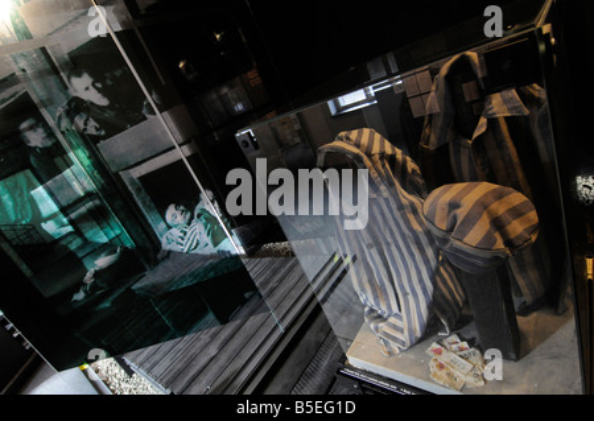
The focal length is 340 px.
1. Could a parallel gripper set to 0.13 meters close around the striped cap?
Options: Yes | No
No
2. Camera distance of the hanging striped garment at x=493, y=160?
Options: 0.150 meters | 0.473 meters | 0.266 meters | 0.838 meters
0.838 meters
